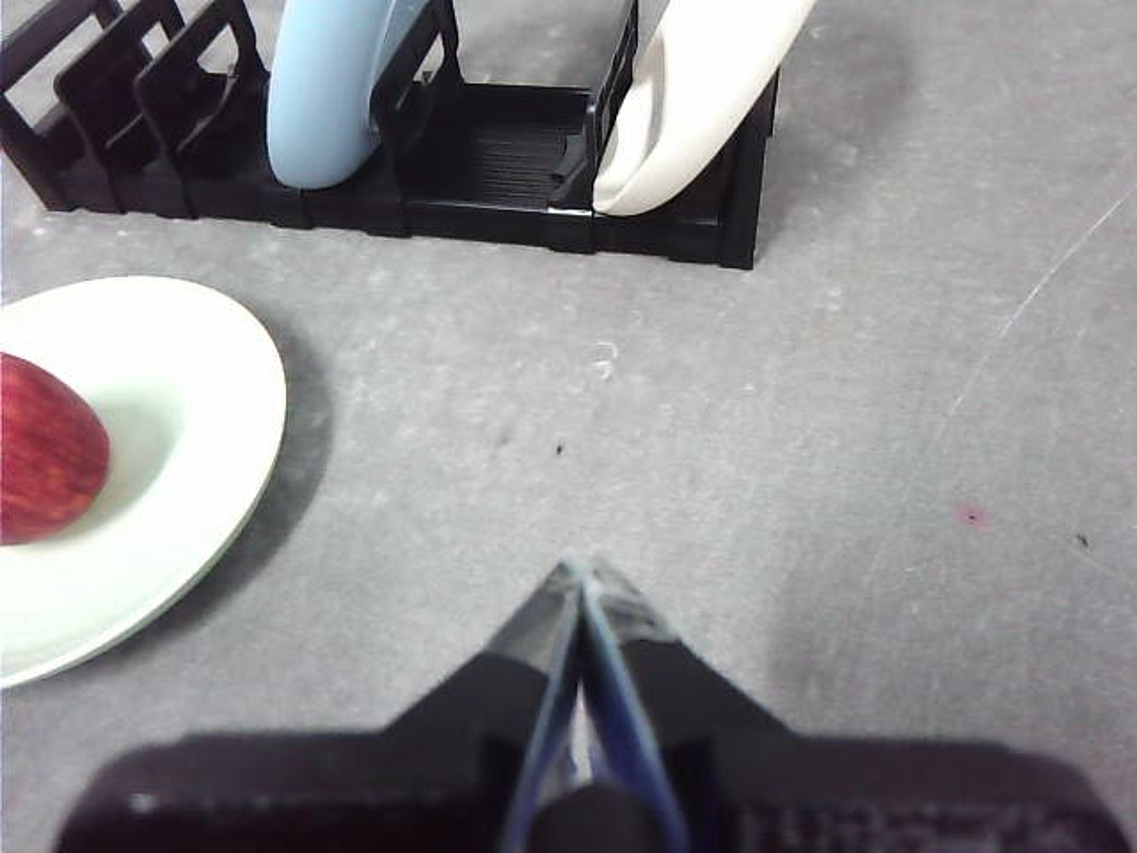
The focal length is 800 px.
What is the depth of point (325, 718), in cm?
27.6
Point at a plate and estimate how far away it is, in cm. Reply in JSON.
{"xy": [169, 446], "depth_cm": 35.0}
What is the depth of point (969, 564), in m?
0.288
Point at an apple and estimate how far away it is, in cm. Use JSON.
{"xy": [45, 470], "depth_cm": 29.2}
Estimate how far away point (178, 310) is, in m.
0.369
